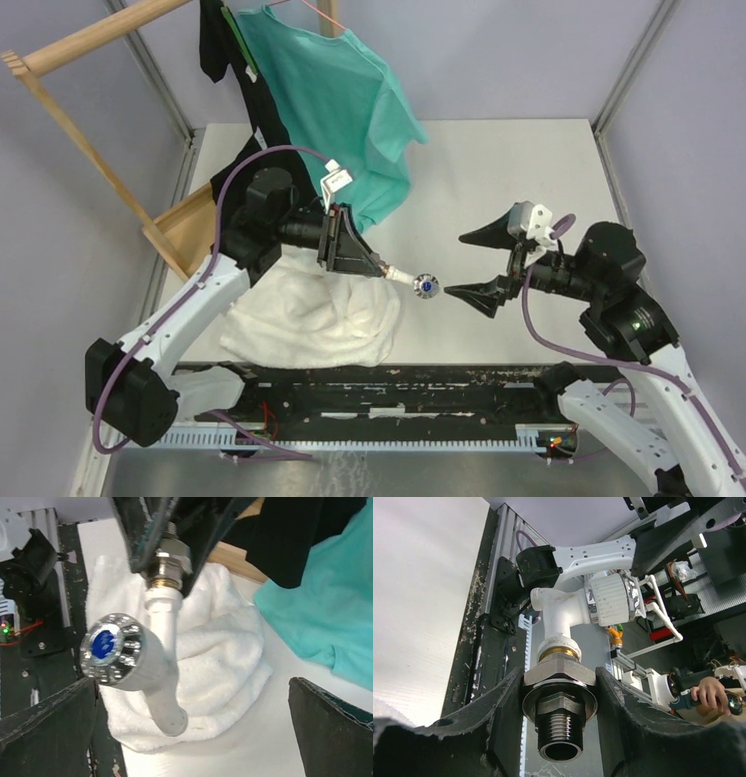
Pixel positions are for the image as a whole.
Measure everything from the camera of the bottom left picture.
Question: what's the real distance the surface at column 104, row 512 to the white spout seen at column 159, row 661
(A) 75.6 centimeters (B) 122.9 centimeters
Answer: A

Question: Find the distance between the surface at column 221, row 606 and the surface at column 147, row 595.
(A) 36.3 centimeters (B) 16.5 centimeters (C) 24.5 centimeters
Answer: A

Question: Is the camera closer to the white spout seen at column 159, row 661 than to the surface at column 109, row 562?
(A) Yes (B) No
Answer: A

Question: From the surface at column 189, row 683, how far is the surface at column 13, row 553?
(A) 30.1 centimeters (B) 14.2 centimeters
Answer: A

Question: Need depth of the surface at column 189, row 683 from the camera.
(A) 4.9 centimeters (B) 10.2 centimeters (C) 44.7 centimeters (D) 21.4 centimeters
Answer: C

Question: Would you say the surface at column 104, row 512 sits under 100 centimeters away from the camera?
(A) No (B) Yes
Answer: B

